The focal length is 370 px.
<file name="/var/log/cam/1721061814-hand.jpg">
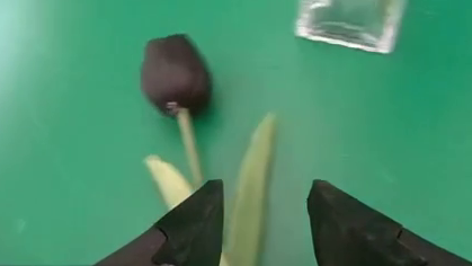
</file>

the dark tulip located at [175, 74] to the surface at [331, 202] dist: 0.10 m.
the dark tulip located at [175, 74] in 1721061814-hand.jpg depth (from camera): 0.17 m.
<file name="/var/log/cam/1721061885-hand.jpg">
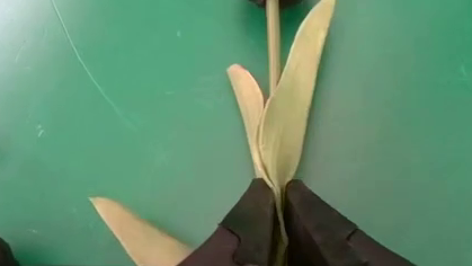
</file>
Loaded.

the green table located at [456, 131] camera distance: 0.12 m.
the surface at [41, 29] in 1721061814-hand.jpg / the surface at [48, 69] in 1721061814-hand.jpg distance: 0.04 m.
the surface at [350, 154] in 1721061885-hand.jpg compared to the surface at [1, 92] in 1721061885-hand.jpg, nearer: The surface at [350, 154] in 1721061885-hand.jpg.
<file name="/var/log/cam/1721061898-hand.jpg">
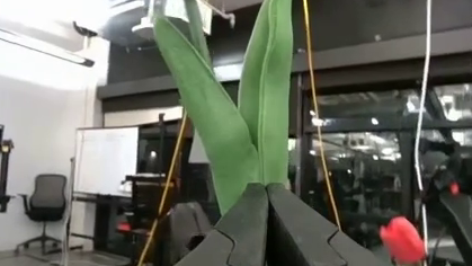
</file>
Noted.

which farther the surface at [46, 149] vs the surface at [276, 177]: The surface at [46, 149].
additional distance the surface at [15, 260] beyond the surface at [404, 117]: 0.91 m.
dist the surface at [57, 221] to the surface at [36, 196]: 0.45 m.
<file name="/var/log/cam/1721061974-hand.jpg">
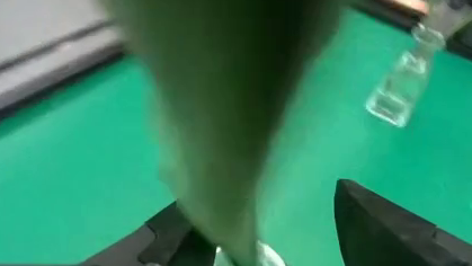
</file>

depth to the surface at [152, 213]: 0.33 m.
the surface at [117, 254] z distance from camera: 0.06 m.
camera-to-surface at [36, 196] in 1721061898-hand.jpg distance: 4.92 m.
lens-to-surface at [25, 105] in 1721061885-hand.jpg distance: 0.15 m.
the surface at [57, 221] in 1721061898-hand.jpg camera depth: 5.06 m.
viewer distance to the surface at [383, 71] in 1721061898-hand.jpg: 3.39 m.
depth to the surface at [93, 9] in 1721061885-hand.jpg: 0.17 m.
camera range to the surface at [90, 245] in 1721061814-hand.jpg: 0.15 m.
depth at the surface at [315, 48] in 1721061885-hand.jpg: 0.13 m.
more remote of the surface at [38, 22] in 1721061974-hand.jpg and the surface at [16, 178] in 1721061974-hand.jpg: The surface at [38, 22] in 1721061974-hand.jpg.
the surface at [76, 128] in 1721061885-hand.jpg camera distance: 0.14 m.
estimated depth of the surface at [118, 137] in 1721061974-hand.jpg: 0.39 m.
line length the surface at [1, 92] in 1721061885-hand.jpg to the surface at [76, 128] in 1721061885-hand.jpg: 0.04 m.
